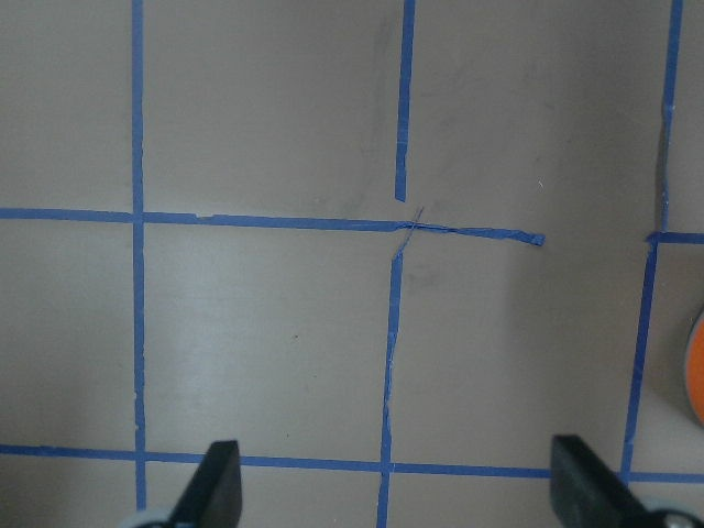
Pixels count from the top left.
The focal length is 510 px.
> What depth does the camera see the spot at (266, 222) at?
47.9 centimeters
> Compute the norm of the vector from the spot at (362, 393) to the spot at (376, 505).
11.9 centimeters
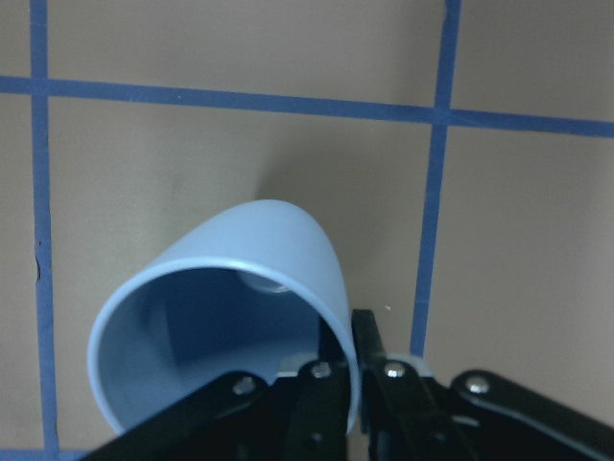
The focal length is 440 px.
> What depth does the camera see the spot at (467, 144) at?
26.1 centimeters
> Compute the norm of the vector from the spot at (350, 395) to the spot at (467, 144).
18.8 centimeters
